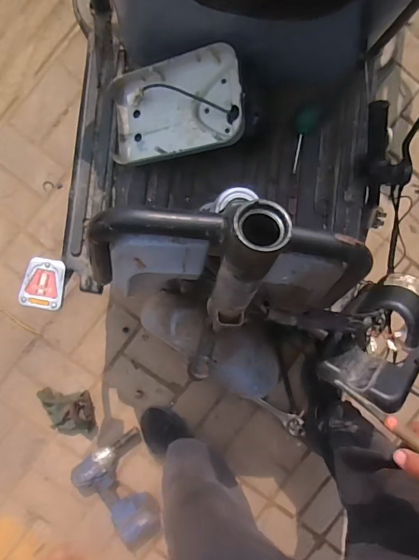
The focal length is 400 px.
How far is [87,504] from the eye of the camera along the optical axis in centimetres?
109.7

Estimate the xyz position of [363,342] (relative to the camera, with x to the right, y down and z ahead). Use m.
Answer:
(0.276, 0.113, 0.715)

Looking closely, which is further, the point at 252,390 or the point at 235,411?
the point at 235,411

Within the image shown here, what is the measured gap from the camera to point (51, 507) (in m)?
1.091

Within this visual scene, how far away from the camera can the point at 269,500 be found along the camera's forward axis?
111.2cm

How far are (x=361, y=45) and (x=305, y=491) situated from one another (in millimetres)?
1094

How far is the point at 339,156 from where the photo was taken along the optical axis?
0.781m

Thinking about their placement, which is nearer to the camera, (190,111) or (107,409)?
(190,111)

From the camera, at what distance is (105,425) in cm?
106.9

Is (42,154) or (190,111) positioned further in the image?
(42,154)

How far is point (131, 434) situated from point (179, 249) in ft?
2.368

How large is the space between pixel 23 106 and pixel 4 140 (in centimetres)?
9.8

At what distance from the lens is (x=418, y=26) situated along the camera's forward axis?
3.507 feet

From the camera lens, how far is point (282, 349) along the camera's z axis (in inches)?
43.17

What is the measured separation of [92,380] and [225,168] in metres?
0.672

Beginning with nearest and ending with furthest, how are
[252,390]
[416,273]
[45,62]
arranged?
[252,390], [45,62], [416,273]

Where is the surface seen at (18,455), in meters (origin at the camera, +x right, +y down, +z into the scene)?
(-0.512, 0.470, 1.065)

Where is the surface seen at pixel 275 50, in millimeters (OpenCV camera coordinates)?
(107, -370, 641)

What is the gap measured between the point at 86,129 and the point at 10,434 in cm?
82.0

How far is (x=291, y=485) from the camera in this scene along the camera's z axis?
3.689ft

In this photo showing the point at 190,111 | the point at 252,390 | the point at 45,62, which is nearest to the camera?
the point at 190,111

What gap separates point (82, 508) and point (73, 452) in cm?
16.8

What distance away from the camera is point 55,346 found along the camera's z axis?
1.050 metres
